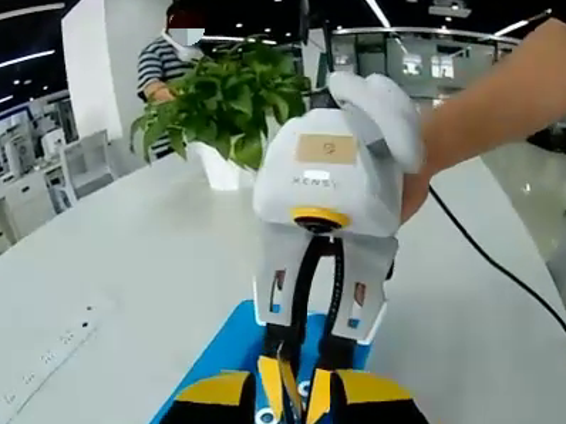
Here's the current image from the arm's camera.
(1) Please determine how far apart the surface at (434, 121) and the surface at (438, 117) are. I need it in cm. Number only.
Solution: 0.6
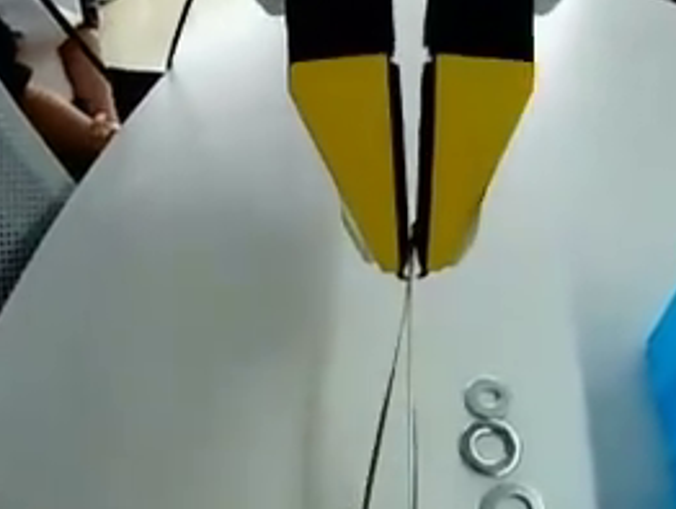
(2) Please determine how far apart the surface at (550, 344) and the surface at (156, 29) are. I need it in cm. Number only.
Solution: 264.2
